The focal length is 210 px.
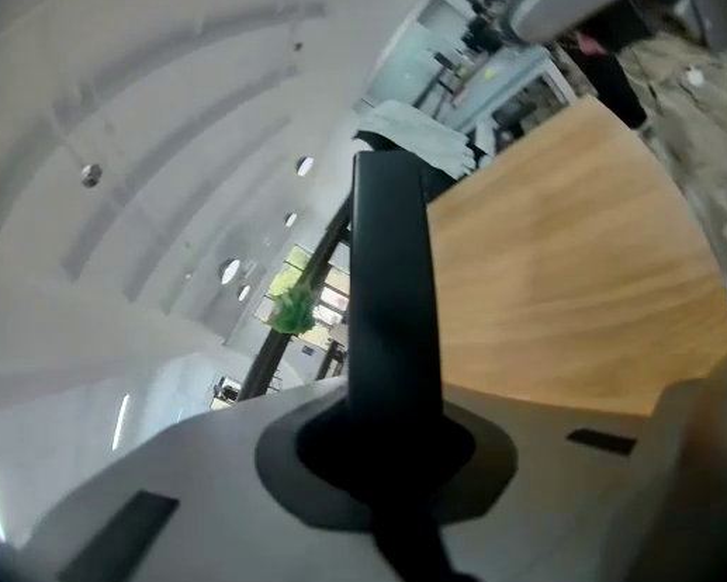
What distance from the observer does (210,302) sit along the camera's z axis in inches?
200.04

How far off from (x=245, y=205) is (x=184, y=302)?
9.504 ft

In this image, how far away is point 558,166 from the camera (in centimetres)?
25.4

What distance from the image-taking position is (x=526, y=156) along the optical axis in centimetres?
34.0

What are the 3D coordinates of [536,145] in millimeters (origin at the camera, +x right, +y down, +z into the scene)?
(384, -314, 319)

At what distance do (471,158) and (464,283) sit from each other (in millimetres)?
772

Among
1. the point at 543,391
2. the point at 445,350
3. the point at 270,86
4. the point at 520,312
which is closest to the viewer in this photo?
the point at 543,391

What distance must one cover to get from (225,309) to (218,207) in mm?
2800

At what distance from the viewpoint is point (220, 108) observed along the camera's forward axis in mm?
2308

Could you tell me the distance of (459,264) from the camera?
42.2 centimetres

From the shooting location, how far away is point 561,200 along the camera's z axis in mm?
238

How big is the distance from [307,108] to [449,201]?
555.9 cm

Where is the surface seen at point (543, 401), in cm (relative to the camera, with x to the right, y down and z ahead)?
(19.4, 12.7, 17.8)

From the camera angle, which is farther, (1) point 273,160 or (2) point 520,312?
(1) point 273,160

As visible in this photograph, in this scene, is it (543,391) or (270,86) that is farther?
(270,86)

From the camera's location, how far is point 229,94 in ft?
7.379

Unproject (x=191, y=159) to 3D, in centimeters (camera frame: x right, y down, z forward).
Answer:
(-286.9, -207.1, 255.2)

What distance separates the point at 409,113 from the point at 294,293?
917mm

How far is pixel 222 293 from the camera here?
210.71 inches

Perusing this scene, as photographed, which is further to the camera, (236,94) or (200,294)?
(200,294)

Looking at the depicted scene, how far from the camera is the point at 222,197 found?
13.046 feet

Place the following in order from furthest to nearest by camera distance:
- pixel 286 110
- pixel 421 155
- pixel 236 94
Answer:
pixel 286 110 > pixel 236 94 > pixel 421 155

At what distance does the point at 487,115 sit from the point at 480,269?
3.483ft
